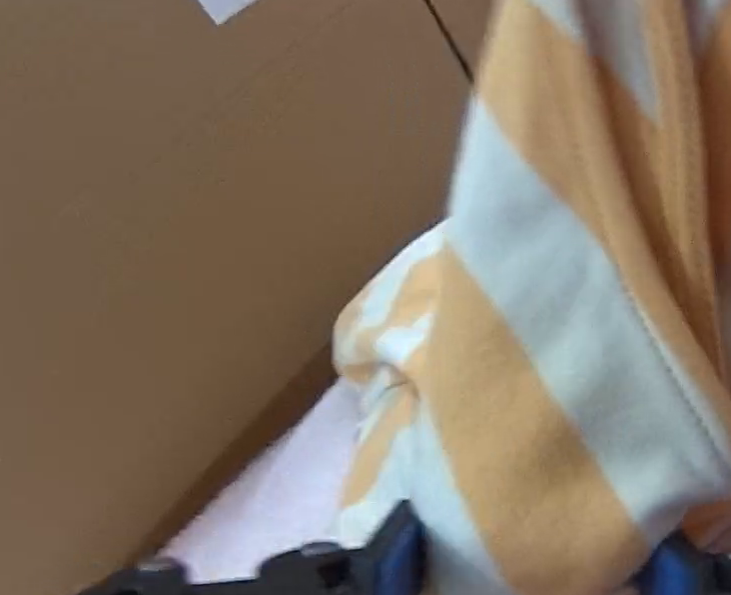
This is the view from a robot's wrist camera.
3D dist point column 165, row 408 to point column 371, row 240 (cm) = 14.4
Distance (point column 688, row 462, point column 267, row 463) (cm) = 28.0
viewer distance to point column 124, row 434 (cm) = 36.3
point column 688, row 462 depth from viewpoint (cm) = 9.4
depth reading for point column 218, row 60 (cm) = 36.0
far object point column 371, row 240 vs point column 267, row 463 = point column 371, row 240
